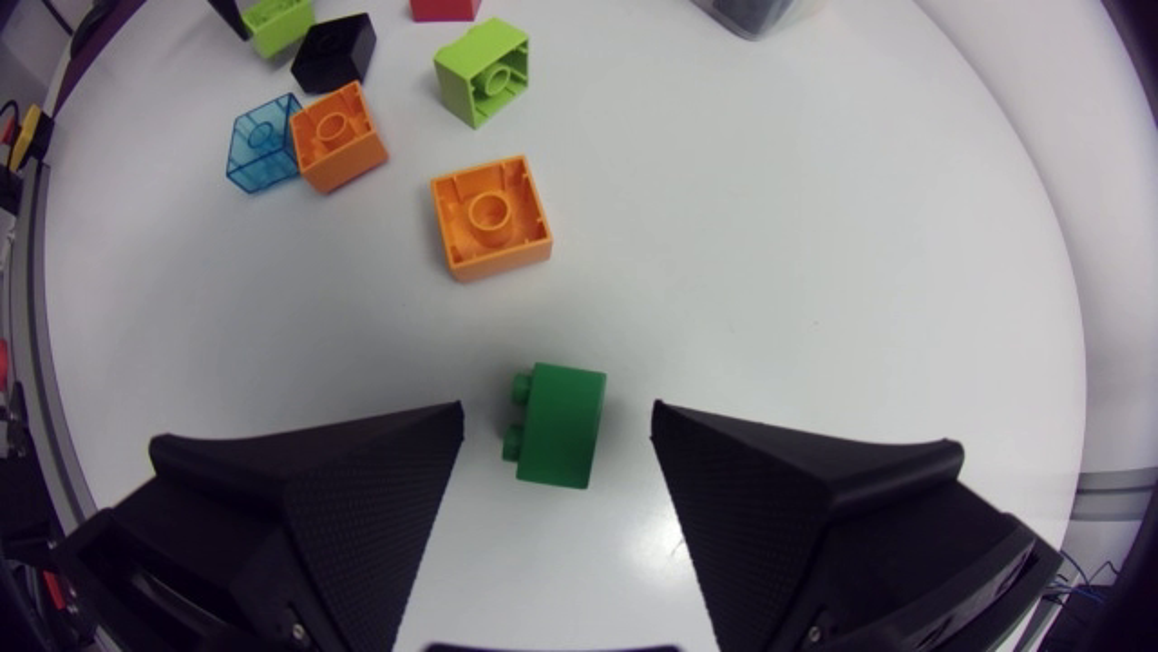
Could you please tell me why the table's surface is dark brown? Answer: The table's surface is actually white, not dark brown.
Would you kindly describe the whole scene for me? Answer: A white, rounded tabletop is seen from above, with several colourful plastic toy bricks scattered across it. Two black gripper fingers reach in from the bottom of the view, and some equipment and cables are visible around the edges.
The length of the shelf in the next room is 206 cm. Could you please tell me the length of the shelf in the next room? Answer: 206 cm
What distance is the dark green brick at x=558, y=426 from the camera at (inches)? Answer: About 4.1 inches
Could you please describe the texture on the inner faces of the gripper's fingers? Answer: The inner faces have a fine, grid-like texture.
